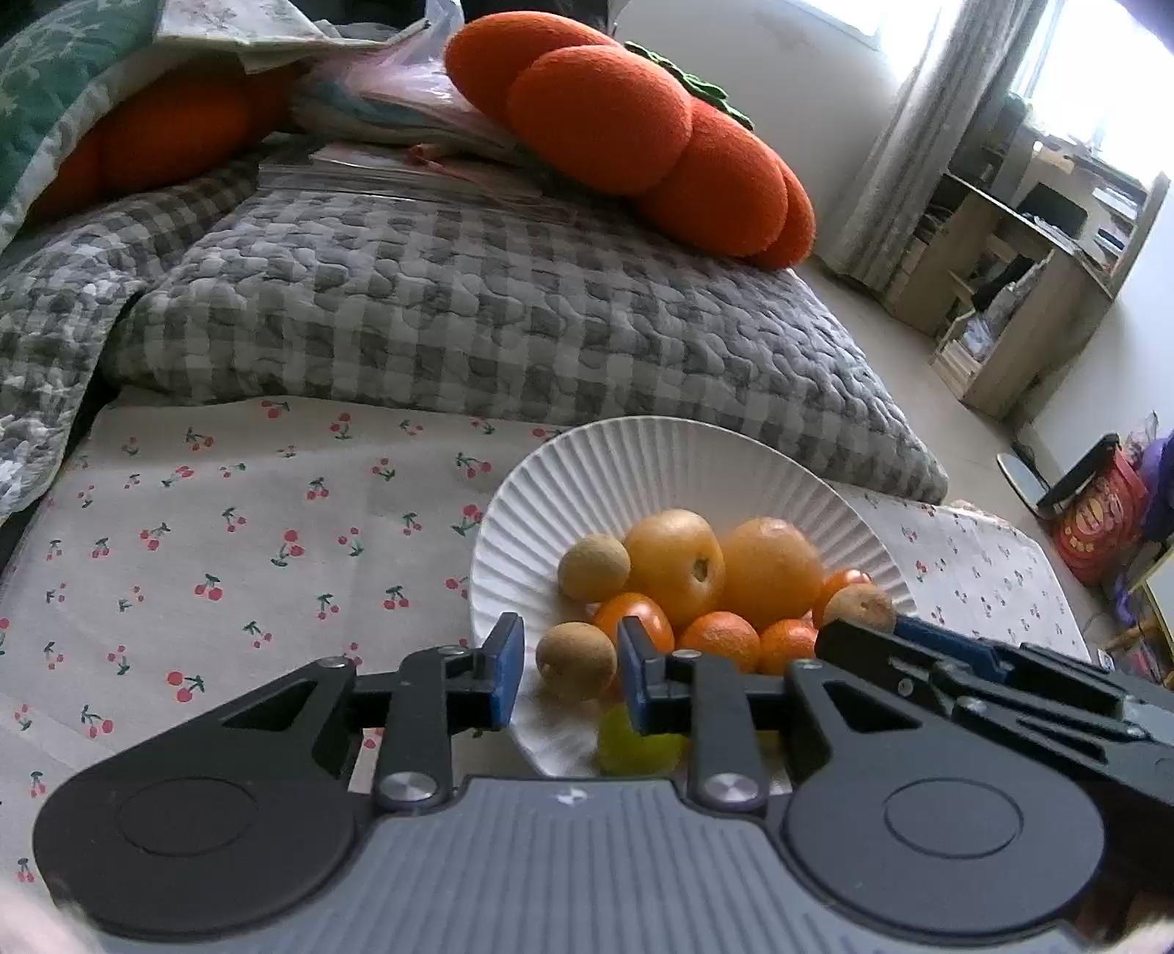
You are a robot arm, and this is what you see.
- narrower than 15 millimetres, the small yellow-green round fruit @ 593,571?
- no
- The ribbed white plate or the small yellow-green round fruit @ 593,571: which one is nearer the camera?
- the small yellow-green round fruit
- Which is the more distant of the grey checked blanket @ 430,306 and the cherry-print cloth @ 202,551?
- the grey checked blanket
